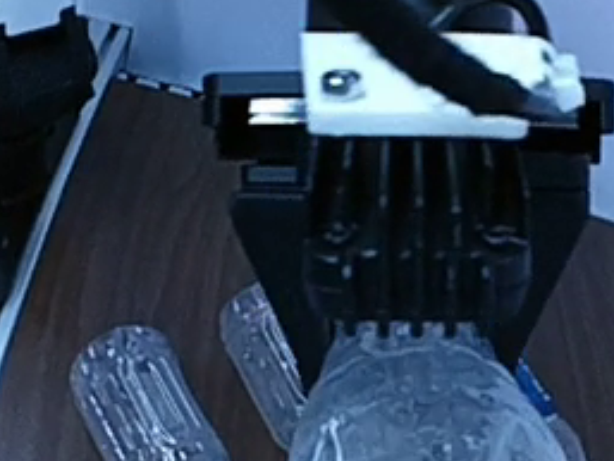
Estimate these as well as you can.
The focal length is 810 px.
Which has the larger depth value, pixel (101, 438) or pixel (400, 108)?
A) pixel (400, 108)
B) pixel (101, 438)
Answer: B
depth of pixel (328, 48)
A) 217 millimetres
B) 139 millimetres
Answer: B
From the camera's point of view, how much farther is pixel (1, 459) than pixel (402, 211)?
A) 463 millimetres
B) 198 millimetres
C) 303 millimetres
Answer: C
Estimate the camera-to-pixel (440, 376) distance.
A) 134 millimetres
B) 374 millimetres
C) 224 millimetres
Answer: A
